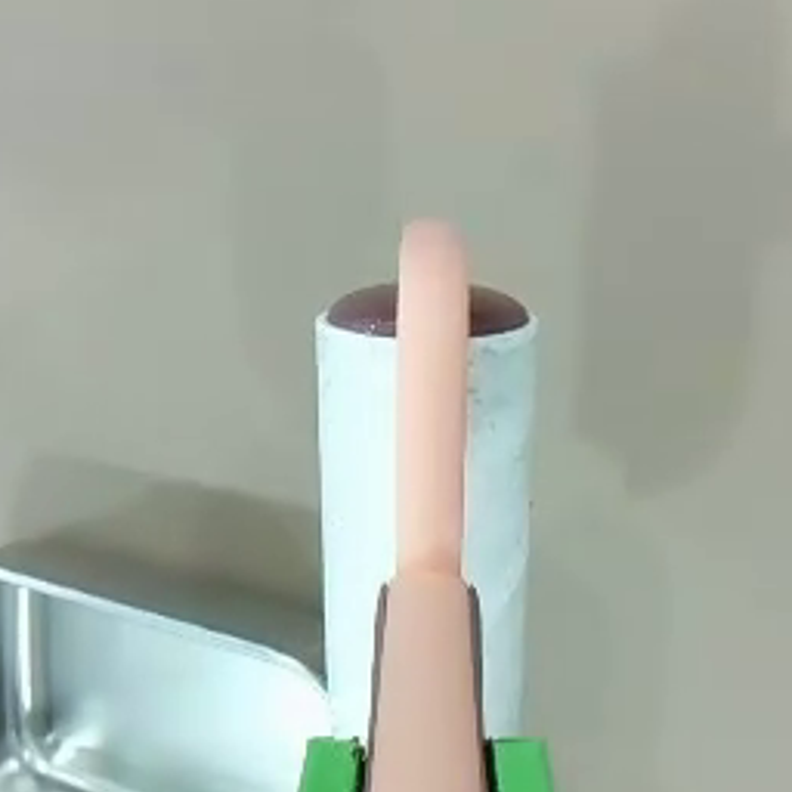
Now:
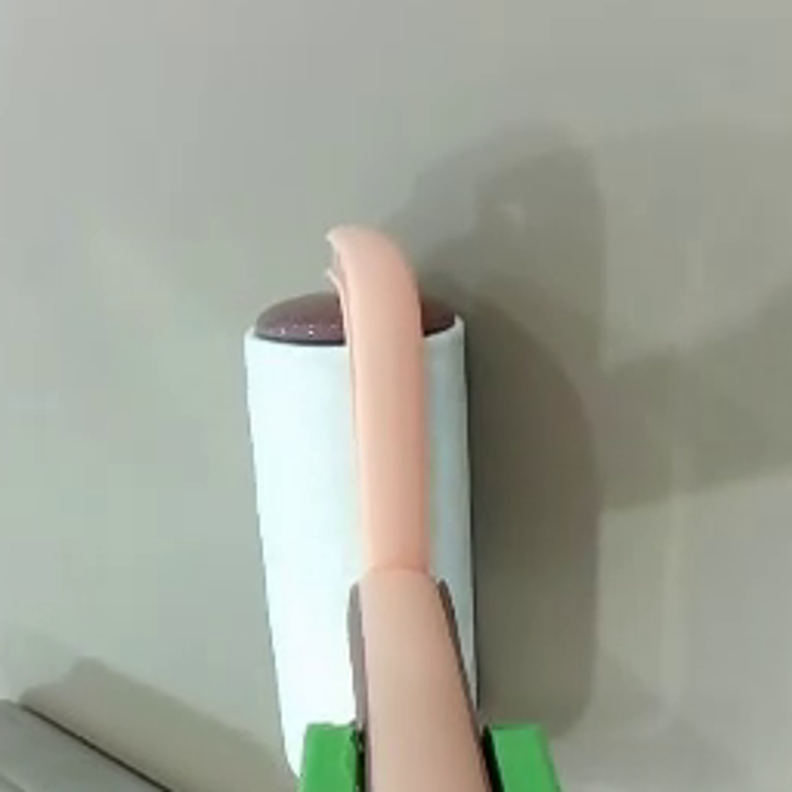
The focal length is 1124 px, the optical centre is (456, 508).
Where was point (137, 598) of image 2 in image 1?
[271, 406]
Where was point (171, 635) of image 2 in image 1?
[308, 438]
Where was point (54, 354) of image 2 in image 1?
[212, 176]
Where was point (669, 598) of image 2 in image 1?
out of view
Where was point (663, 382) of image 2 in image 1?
out of view
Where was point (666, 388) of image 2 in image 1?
out of view
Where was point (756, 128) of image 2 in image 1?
out of view
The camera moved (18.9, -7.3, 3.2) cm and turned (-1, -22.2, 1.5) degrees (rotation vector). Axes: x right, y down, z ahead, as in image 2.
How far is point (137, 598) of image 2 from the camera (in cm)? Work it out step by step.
Same point in image 1: (271, 406)
Lens distortion: too large to triangulate
Depth by eye ≈ 35.4 cm
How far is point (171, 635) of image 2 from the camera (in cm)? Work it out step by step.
Same point in image 1: (308, 438)
Lens distortion: small
Without the rotation = (308, 438) rotated by (1, 22.2, -1.5) degrees = (749, 414)
Shift in x = 749 - 171 = 578 px
Pixels from centre = 749 - 456 = 293 px
Depth = (focal length * move right - pixels from centre * move ahead) / shift = (1124 * 18.9 - 293 * 3.2) / 578 = (21243.6 - 937.6) / 578 = 20306 / 578 = 35.1 cm
